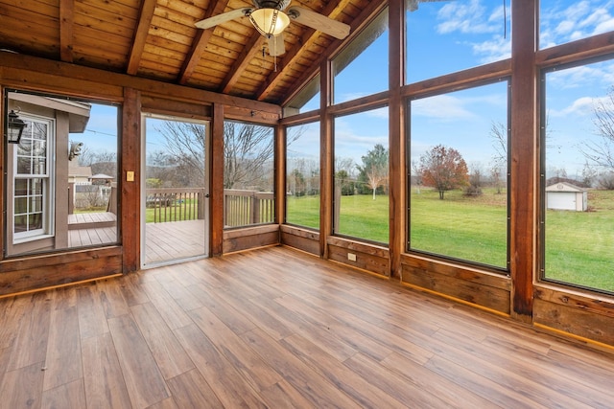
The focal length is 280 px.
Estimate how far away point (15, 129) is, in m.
3.193
